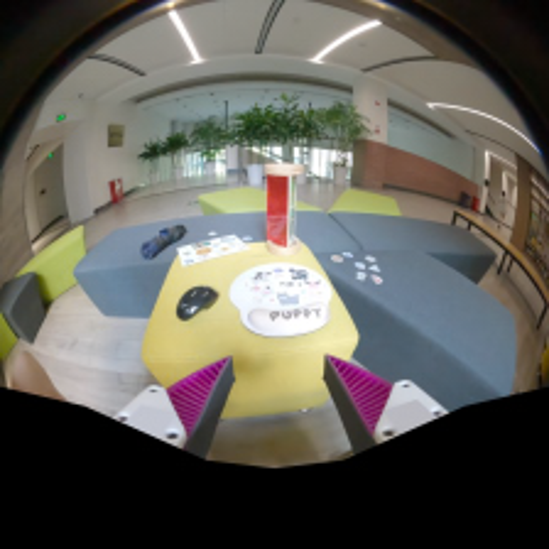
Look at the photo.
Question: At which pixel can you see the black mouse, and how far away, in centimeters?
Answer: x=197, y=302, 41.1 centimetres

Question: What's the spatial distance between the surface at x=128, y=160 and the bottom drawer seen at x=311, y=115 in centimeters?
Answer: no bottom drawer in view

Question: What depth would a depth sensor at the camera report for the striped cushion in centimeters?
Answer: can't see any striped cushion

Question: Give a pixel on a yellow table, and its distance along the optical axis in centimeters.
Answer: x=275, y=359, 35.9 centimetres

